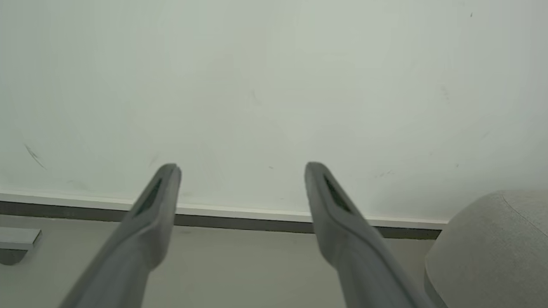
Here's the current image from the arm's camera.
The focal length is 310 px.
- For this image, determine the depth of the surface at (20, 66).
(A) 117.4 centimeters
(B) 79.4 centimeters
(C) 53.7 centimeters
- C
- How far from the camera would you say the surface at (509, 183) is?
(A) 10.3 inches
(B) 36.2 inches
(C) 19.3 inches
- B
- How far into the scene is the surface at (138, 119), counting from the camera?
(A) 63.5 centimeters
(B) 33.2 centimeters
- A
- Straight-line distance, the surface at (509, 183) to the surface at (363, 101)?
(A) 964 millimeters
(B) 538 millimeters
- B
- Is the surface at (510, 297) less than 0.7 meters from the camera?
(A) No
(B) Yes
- B
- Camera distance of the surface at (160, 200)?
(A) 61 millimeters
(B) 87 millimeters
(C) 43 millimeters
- B
